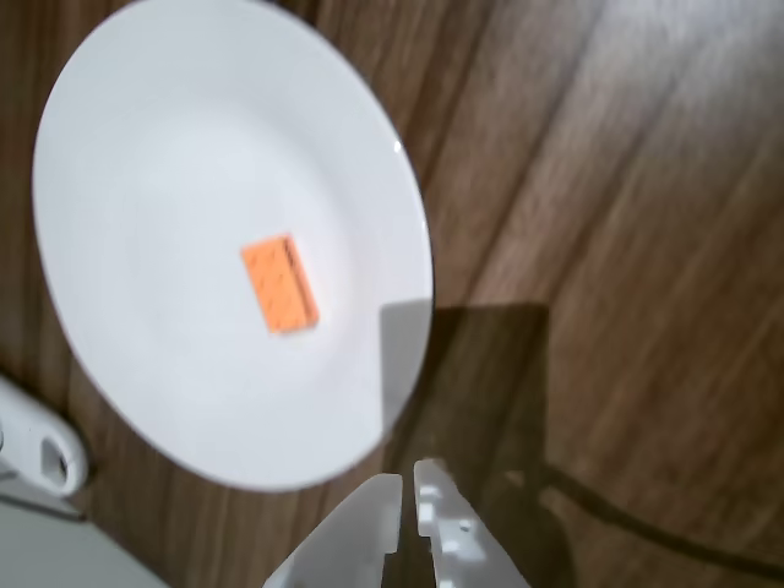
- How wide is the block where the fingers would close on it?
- 2.1 centimeters.
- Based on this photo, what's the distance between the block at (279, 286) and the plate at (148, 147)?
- 8.8 centimeters.
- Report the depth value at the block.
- 15.9 centimeters.
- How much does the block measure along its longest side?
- 3.7 centimeters.
